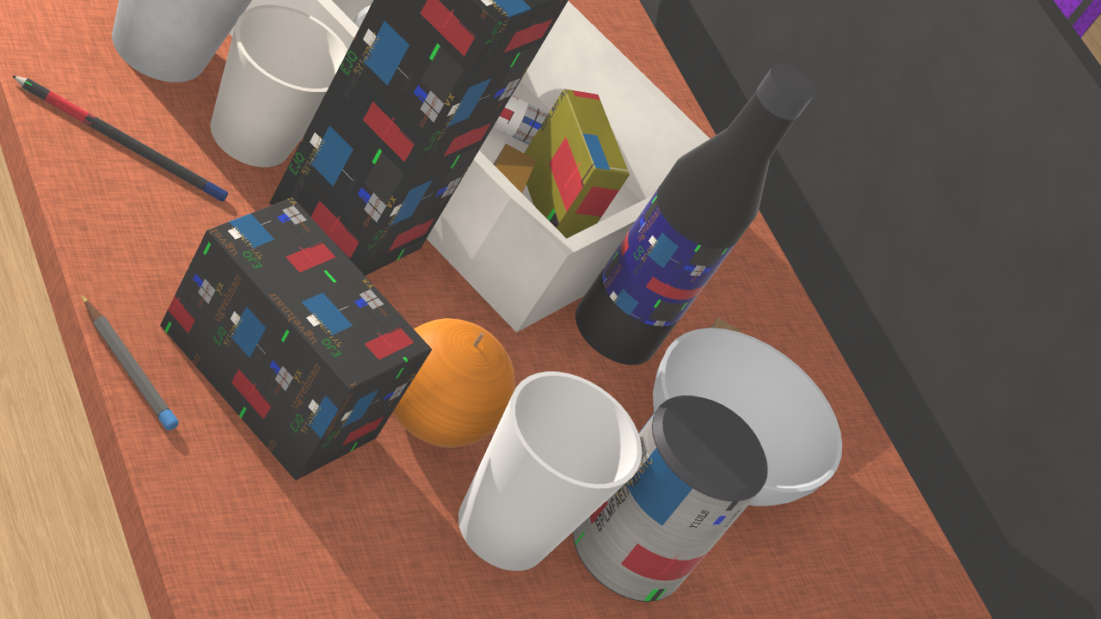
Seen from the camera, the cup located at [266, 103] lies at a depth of 1.27 meters.
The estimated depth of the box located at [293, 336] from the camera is 1.12 meters.
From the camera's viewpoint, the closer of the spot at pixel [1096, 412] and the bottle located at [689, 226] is the bottle located at [689, 226].
